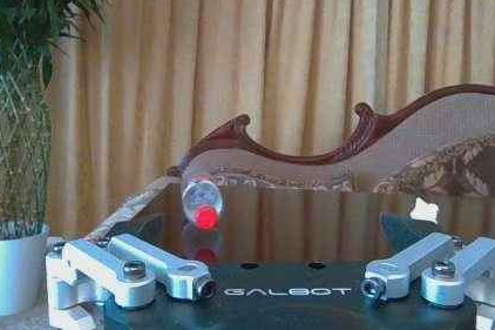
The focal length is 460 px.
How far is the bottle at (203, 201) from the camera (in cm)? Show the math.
Physical size ~ 6.2 cm
Opposite edges: (182, 201), (222, 201)
Apparent size = 222 - 182 = 40 px
Depth = focal length * physical size / apparent size = 460 * 6.2 / 40 = 71.3 cm
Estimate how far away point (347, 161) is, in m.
2.13
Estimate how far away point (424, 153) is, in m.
2.01
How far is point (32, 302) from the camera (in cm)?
207.5
